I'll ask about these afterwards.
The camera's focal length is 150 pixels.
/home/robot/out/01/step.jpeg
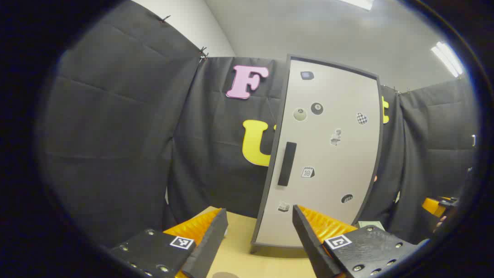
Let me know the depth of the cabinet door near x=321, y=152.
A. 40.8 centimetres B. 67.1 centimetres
A
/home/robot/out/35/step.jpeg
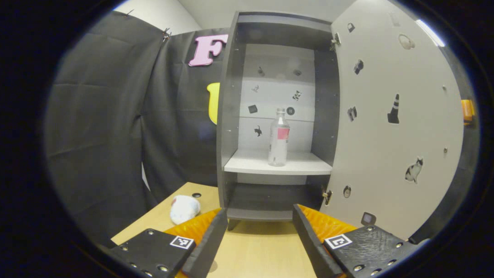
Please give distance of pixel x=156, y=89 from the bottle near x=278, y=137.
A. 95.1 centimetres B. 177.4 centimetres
A
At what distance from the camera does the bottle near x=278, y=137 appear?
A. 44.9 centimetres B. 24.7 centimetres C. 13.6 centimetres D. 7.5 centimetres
A
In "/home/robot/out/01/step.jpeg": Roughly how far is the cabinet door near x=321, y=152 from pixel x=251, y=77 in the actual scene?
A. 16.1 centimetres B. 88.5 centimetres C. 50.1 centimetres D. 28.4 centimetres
B
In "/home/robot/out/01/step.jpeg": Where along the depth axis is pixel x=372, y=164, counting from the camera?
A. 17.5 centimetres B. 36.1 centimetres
B
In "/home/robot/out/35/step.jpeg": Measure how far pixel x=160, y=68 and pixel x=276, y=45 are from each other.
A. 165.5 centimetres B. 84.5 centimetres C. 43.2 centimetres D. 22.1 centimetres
B
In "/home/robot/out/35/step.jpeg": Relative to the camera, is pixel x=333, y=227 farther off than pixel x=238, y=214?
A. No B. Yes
A
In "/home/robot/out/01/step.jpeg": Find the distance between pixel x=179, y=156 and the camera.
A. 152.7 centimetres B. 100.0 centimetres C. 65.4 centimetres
B
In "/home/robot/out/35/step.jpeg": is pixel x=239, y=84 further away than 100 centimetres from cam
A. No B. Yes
A
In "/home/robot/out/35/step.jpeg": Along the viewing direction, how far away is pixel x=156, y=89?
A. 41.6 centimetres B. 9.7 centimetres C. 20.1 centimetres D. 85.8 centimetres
D
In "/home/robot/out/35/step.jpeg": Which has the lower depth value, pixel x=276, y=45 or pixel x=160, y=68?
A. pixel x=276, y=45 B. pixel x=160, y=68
A
